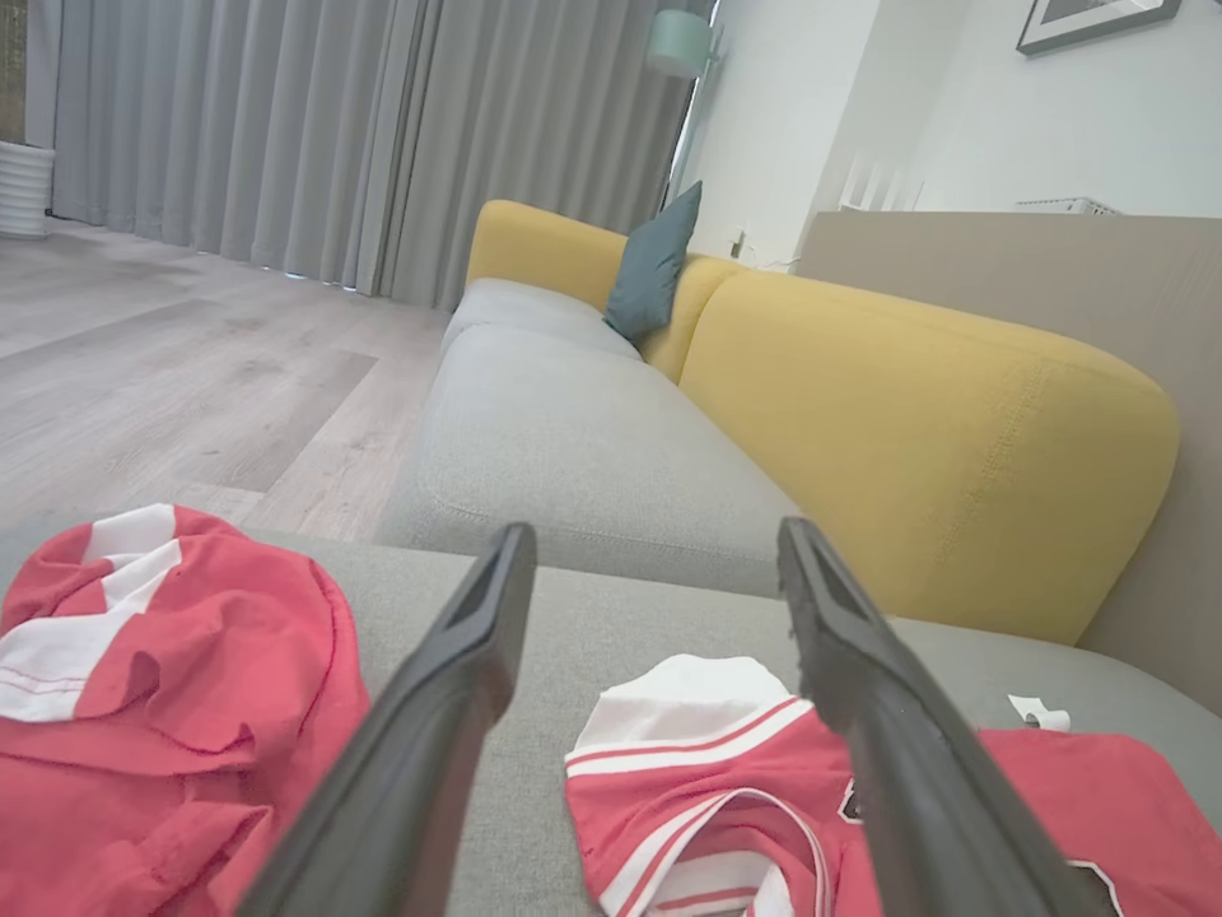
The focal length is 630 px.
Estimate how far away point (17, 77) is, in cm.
223.6
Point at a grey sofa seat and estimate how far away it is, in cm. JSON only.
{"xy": [564, 443], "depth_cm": 79.9}
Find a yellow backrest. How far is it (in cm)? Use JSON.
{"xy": [965, 441], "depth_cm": 71.5}
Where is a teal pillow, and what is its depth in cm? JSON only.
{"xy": [654, 252], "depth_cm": 192.2}
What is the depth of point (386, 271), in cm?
337.5
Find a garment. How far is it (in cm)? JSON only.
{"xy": [157, 708], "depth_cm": 22.3}
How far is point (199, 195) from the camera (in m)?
3.022
